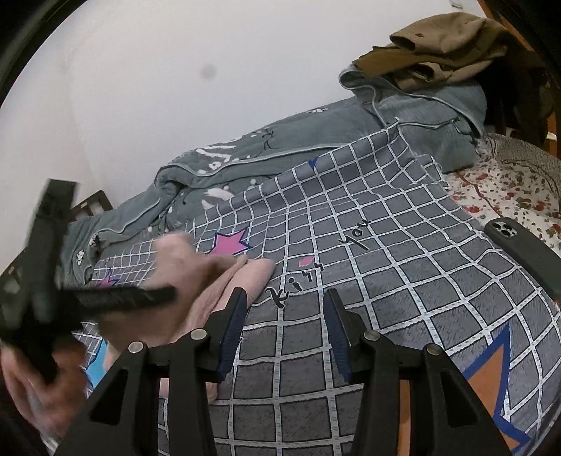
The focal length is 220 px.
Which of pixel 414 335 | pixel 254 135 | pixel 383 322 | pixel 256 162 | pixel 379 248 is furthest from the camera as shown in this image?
pixel 254 135

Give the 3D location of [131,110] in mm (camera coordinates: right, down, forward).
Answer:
(-785, -659, 752)

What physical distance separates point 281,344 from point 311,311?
0.147ft

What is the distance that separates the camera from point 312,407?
12.1cm

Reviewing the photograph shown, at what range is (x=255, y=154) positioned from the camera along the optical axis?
0.524m

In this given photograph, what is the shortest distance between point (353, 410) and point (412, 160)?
0.415m

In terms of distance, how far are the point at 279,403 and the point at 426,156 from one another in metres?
0.455

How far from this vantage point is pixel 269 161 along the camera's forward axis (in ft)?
1.609

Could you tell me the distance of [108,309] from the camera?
0.317 feet

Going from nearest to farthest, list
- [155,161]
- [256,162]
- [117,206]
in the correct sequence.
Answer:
[256,162], [155,161], [117,206]

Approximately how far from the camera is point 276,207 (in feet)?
1.558

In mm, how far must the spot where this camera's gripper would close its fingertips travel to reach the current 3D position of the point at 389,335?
90

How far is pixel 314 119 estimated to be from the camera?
20.27 inches

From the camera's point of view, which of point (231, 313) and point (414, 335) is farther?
point (414, 335)

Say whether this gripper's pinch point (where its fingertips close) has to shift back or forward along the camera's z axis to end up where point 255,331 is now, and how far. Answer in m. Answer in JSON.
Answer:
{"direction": "forward", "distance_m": 0.070}

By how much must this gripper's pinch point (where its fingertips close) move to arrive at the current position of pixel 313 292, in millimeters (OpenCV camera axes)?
(29, 20, 96)

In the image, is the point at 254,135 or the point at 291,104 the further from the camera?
the point at 291,104

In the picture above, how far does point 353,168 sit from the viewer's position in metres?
0.409

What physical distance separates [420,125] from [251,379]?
49.7 centimetres

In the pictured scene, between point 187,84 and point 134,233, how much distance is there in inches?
26.35

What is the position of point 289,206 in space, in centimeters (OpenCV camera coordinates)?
(1.0, -7.1, 46.1)

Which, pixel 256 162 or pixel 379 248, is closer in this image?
pixel 379 248

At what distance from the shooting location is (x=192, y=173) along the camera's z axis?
0.557 meters

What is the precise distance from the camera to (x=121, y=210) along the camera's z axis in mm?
686

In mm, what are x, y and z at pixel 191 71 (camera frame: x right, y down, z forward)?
(-404, -726, 658)

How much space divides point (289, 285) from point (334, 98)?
0.768 meters

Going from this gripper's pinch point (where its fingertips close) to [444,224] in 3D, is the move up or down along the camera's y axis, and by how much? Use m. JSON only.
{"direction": "up", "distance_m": 0.057}
